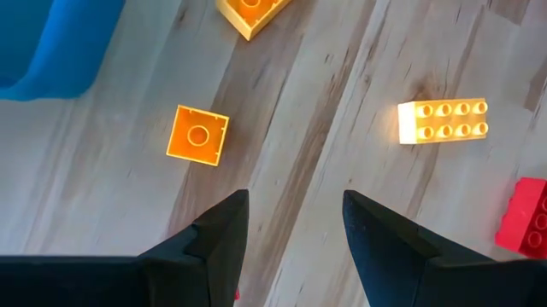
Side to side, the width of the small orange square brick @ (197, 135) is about 3.2 centimeters.
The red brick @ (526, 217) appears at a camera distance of 22.8 centimeters.
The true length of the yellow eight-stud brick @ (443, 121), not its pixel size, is 6.6 centimeters.
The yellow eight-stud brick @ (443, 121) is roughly 3.2 centimeters across.
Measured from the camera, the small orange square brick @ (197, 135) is 17.6 centimeters away.
